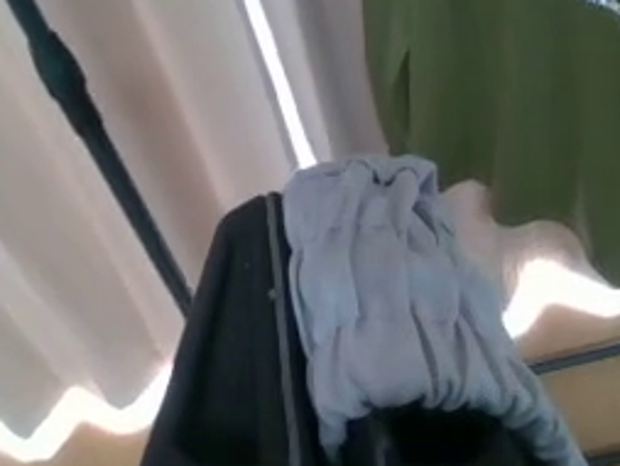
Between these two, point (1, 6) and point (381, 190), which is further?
point (1, 6)

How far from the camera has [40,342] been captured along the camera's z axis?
1259 mm

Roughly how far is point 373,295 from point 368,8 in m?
0.790

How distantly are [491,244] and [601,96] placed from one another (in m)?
0.508

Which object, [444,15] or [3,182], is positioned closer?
[444,15]

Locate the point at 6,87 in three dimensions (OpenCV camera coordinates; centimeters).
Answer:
(-34.8, -16.7, 89.2)

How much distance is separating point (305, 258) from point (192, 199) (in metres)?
1.008

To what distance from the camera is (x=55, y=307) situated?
114.0 cm

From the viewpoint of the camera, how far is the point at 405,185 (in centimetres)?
9.7

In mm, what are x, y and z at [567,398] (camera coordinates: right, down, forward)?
(380, 248, 1238)

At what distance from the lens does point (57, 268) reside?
110.5cm

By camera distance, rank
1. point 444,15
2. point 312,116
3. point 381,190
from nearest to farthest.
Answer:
point 381,190 → point 444,15 → point 312,116

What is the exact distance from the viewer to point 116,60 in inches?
35.05

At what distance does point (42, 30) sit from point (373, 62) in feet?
1.306

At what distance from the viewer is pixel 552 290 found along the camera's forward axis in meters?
1.345

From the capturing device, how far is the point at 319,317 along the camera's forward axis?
8.5 centimetres

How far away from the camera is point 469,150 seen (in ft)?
2.968

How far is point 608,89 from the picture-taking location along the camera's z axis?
709 mm

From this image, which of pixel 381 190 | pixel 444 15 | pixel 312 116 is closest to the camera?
pixel 381 190

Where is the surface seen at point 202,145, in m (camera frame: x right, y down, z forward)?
(-0.141, -0.111, 1.024)

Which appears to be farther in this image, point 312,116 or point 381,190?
point 312,116

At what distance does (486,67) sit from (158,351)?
2.557 feet

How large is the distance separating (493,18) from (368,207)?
2.280 ft
